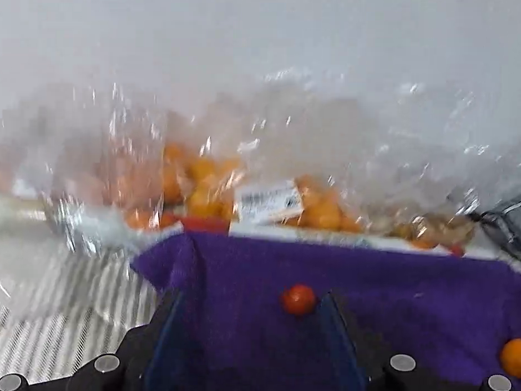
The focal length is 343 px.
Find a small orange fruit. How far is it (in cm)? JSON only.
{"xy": [518, 357], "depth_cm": 19.8}
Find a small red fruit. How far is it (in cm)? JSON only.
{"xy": [296, 299], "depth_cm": 22.9}
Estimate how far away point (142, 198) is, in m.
0.247
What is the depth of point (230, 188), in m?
0.299
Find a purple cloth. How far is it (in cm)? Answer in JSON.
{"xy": [399, 325], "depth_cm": 24.2}
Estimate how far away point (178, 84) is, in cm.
32.3
